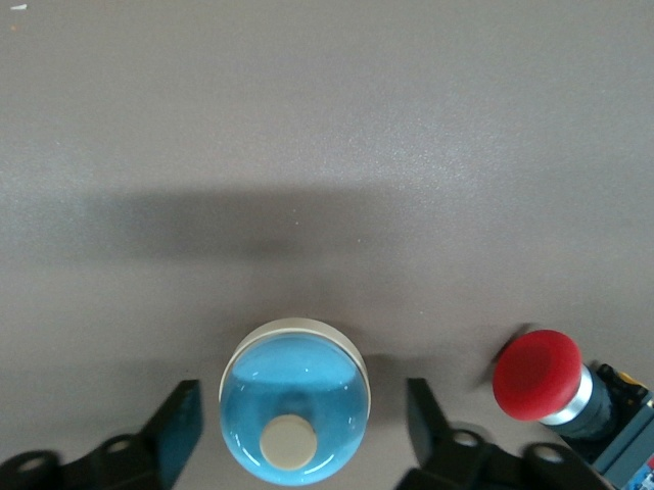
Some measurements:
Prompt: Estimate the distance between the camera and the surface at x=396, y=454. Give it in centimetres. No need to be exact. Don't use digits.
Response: Eighteen centimetres.

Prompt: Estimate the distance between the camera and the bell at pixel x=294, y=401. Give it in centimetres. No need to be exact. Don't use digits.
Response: Fourteen centimetres.

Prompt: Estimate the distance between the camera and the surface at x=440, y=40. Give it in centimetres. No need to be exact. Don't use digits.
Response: Sixteen centimetres.

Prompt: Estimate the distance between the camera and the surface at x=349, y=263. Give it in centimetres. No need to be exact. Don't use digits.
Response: Seventeen centimetres.

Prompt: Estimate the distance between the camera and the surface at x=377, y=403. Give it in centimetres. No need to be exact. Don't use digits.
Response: Eighteen centimetres.

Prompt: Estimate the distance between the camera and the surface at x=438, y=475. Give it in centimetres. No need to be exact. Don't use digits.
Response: Nine centimetres.

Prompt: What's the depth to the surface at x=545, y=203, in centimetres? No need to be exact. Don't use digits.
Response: Sixteen centimetres.

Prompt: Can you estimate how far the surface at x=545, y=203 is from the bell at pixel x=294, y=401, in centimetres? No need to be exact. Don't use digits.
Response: Thirteen centimetres.

